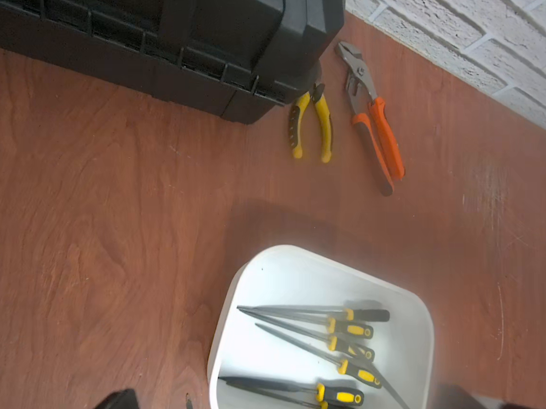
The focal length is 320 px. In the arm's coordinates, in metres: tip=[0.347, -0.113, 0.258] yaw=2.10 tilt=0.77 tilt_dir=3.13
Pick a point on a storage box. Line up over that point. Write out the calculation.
Storage box: at (287, 275)
Spot straight below the gripper: (173, 315)
Error right in the picture ≈ 0.122 m
Error up in the picture ≈ 0.035 m
Picture right, in the arm's axes = (cos(yaw), sin(yaw)) = (cos(2.10), sin(2.10)) = (-0.505, 0.863)
Picture up, in the arm's axes = (-sin(yaw), cos(yaw)) = (-0.863, -0.505)
Move = error right · picture right + error up · picture up = 0.122 · (-0.505, 0.863) + 0.035 · (-0.863, -0.505) = (-0.092, 0.088) m
Target = tip + move = (0.347, -0.113) + (-0.092, 0.088) = (0.255, -0.025) m
Length of the move = √((-0.092)² + 0.088²) = 0.127 m
Lined up before the move (within 0.02 m)? 0.127 ≥ 0.02, so no
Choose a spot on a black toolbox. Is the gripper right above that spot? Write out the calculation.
Black toolbox: at (195, 13)
Spot straight below the gripper: (173, 315)
Error right in the picture ≈ -0.016 m (as if seen from straight overhead; perspective puts the point's pixel right of the landing spot)
Error up in the picture ≈ 0.195 m
Picture right, in the arm's axes = (cos(yaw), sin(yaw)) = (cos(2.10), sin(2.10)) = (-0.505, 0.863)
Picture up, in the arm's axes = (-sin(yaw), cos(yaw)) = (-0.863, -0.505)
Move = error right · picture right + error up · picture up = -0.016 · (-0.505, 0.863) + 0.195 · (-0.863, -0.505) = (-0.160, -0.112) m
Target = tip + move = (0.347, -0.113) + (-0.160, -0.112) = (0.187, -0.225) m
Length of the move = √((-0.160)² + (-0.112)²) = 0.195 m
Lined up (within 0.02 m)? 0.195 ≥ 0.02, so no
